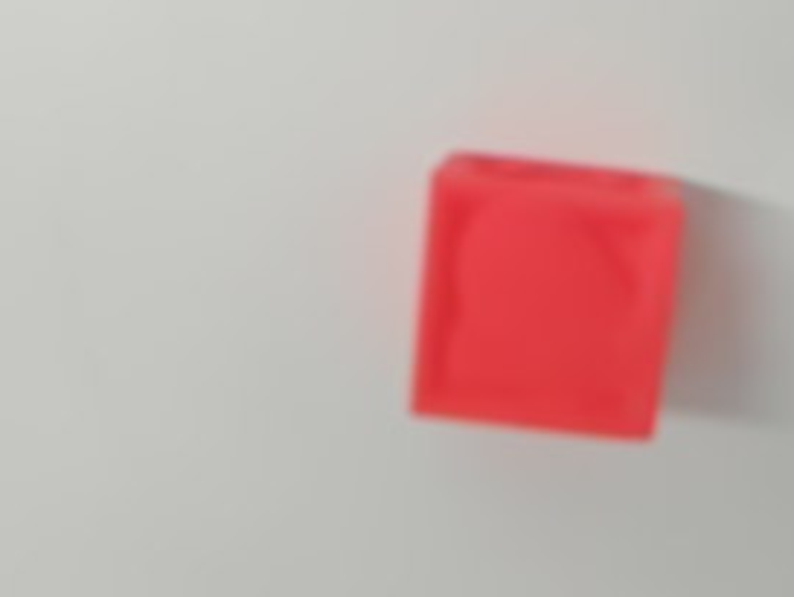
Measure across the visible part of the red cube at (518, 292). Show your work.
Physical span ≈ 5.3 cm
Edges: (425, 282), (671, 309)
Span in the image = √((671 - 425)² + (309 - 282)²) = 247 px
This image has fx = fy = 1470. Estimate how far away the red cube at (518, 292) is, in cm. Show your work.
Distance from the camera = focal length · physical span / span in the image = 1470 · 5.3 / 247 = 31.5 cm
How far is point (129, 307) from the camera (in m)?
0.365
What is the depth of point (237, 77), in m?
0.350
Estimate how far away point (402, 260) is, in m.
0.362
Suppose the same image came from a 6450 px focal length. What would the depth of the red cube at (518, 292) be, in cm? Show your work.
Distance from the camera = focal length · physical span / span in the image = 6450 · 5.3 / 247 = 138.4 cm
